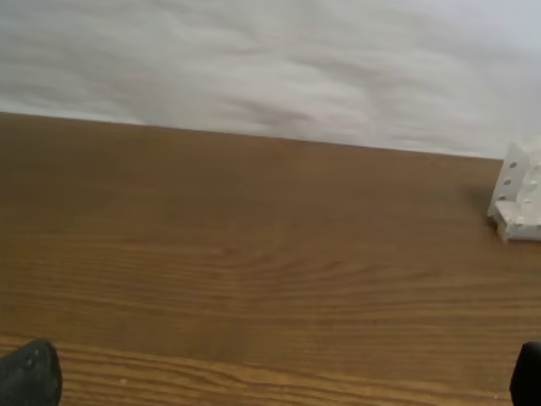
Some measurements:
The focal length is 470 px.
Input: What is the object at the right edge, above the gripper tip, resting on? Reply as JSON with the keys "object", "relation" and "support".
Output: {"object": "white piece with small holes", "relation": "on", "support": "brown wood-grain surface"}
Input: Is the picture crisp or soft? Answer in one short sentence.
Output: The picture is rather soft and slightly blurry.
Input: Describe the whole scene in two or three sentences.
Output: A mostly bare brown wood-grain surface fills most of the view, with a pale, slightly wrinkled backdrop behind it. A white object with small holes in it sits at the right edge, partly cut off. Dark gripper tips show in the two bottom corners.
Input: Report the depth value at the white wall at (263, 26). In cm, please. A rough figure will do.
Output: 57
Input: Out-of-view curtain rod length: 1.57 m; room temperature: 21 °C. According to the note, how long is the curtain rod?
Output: 1.57 m
